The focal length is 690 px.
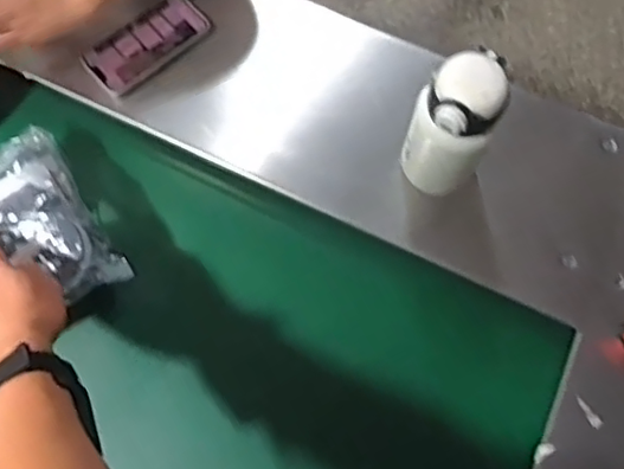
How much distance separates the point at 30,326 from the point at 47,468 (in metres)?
0.147

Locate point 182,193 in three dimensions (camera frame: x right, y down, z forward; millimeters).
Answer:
(-148, -48, 786)

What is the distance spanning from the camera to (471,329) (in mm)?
720

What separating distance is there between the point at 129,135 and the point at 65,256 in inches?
7.89

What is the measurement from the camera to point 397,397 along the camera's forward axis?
707 mm

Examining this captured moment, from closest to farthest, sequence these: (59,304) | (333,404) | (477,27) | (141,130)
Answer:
(59,304), (333,404), (141,130), (477,27)

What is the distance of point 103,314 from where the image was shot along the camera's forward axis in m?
0.747

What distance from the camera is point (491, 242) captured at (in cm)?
75.1

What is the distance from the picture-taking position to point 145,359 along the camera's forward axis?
0.736 meters

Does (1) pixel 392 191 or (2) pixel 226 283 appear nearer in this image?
(2) pixel 226 283

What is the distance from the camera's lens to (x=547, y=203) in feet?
2.505

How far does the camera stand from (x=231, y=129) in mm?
821

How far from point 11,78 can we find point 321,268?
44.3cm

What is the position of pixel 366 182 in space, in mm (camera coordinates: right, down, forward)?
(65, -63, 828)

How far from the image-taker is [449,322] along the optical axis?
2.363ft

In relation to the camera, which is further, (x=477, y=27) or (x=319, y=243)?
(x=477, y=27)

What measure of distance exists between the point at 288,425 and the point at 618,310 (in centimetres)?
36.4

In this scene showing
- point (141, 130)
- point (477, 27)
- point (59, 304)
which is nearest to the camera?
point (59, 304)

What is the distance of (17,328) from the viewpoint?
0.525 meters

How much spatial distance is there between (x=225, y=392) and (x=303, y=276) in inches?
5.65

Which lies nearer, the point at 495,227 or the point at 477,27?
the point at 495,227

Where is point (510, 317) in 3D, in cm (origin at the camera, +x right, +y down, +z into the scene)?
(20.6, 8.5, 73.0)

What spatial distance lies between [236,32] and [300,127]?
0.146 metres
